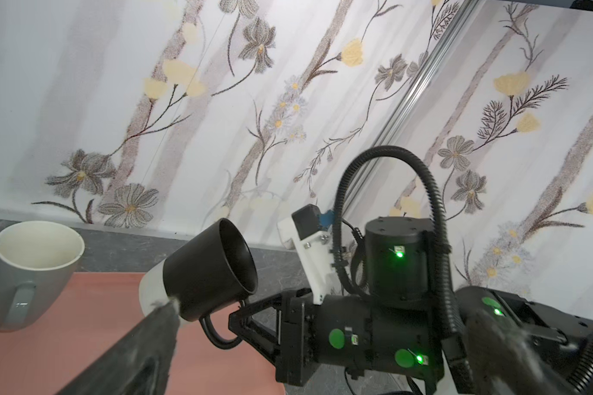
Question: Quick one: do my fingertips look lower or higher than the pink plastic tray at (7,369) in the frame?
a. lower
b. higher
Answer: b.

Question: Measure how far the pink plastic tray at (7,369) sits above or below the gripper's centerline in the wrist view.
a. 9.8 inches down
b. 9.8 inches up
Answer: a.

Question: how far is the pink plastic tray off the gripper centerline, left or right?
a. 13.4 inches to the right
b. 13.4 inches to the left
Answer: b.

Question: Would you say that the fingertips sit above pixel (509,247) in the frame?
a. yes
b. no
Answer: b.

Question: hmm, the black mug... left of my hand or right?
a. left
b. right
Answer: a.

